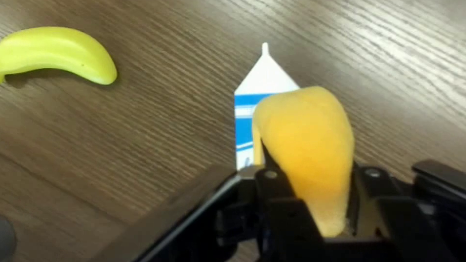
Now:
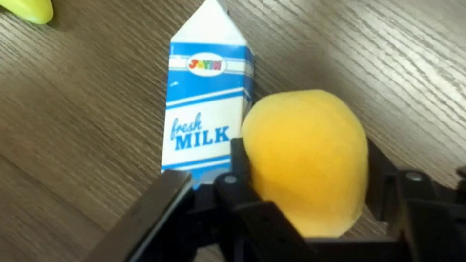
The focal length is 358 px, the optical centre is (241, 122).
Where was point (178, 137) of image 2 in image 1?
hidden
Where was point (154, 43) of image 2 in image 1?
[208, 89]
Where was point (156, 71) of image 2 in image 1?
[212, 113]
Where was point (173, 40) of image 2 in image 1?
[237, 93]
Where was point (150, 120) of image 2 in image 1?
[211, 156]
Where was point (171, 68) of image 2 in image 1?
[238, 116]
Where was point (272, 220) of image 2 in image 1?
on the gripper
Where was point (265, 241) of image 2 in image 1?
on the gripper
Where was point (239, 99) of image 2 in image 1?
hidden
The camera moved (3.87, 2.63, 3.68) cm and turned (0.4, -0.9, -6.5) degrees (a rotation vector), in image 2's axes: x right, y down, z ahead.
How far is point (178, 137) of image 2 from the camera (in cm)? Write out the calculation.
Same point in image 1: hidden, so can't triangulate
Depth ≈ 18.7 cm
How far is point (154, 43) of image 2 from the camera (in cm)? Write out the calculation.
Same point in image 1: (208, 89)
Lens distortion: small
Without the rotation = (208, 89) rotated by (-0.4, 0.9, 6.5) degrees = (217, 88)
Parallax in x = 217 - 154 = 63 px
Pixels from centre = 217 - 241 = -24 px
Depth = (focal length × move right - pixels from centre × move ahead) / parallax = (358 × 3.87 - (-24) × 3.68) / 63 = (1385.46 - (-88.32)) / 63 = 1473.78 / 63 = 23.4 cm
